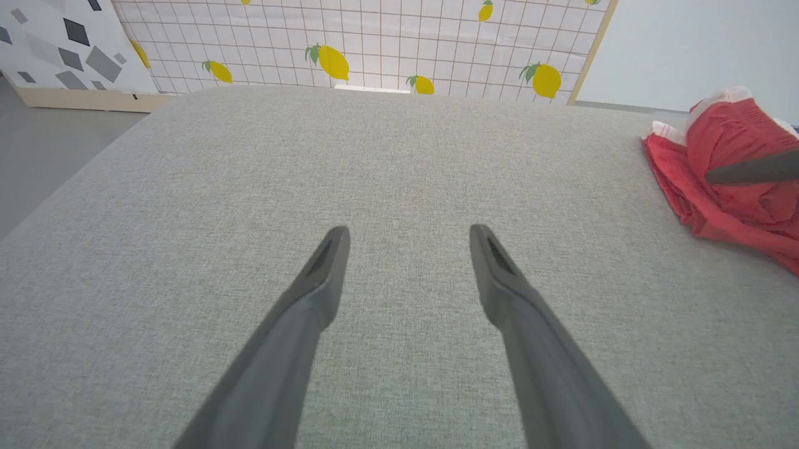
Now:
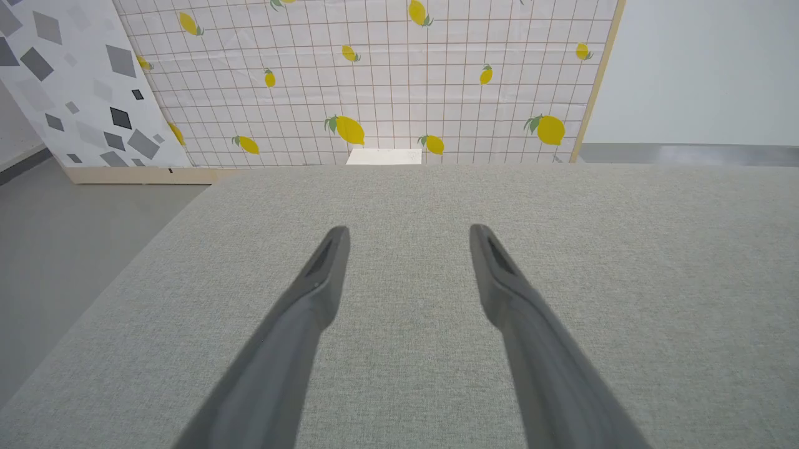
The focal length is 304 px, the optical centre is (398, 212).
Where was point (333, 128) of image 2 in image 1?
[315, 59]
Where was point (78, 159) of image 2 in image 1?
[31, 79]
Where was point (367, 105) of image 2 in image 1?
[354, 35]
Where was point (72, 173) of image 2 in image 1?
[25, 94]
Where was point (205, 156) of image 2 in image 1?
[173, 82]
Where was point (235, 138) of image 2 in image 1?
[205, 63]
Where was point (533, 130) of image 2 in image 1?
[528, 79]
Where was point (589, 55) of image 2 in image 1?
[596, 0]
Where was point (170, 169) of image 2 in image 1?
[134, 95]
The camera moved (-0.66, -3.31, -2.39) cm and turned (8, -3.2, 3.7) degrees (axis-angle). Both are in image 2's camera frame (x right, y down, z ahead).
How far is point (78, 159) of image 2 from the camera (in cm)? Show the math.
In image 1: (31, 79)
Lens distortion: too large to triangulate
Estimated depth ≈ 109.0 cm
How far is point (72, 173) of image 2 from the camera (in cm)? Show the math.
In image 1: (25, 94)
Lens distortion: too large to triangulate
Estimated depth ≈ 113.5 cm
